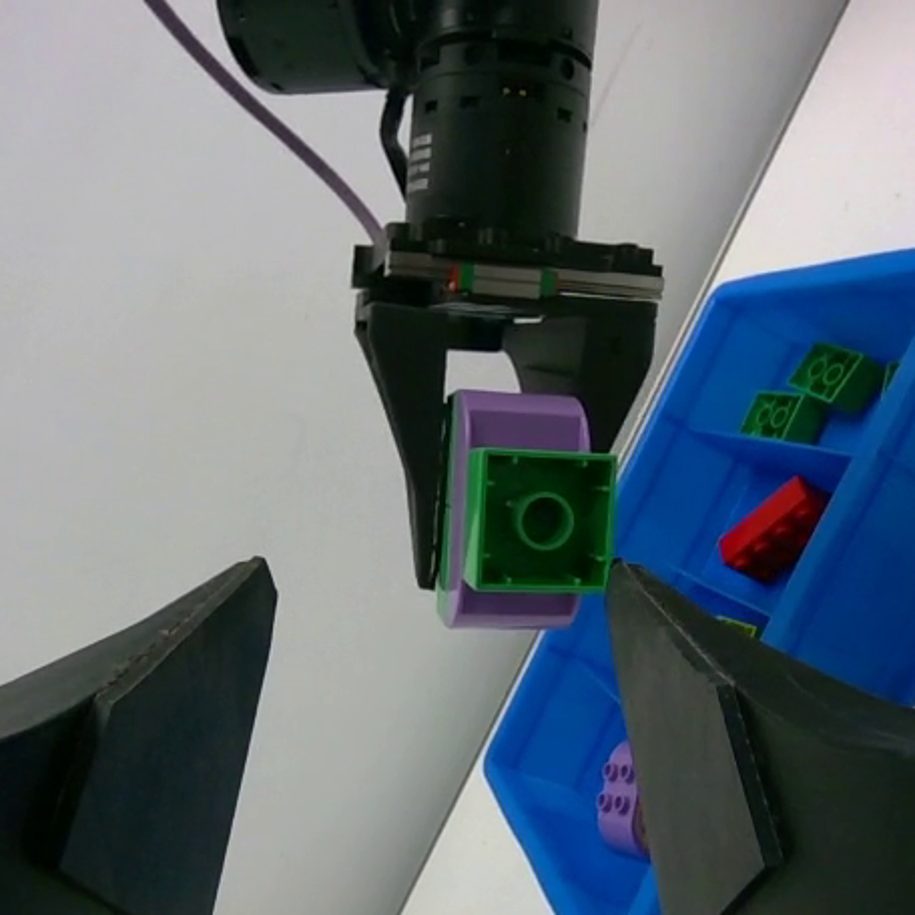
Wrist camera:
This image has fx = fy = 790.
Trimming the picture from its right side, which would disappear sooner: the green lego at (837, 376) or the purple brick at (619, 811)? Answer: The green lego.
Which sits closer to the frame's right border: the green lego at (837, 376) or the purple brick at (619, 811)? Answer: The green lego.
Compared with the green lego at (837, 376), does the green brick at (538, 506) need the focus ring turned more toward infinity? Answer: No.
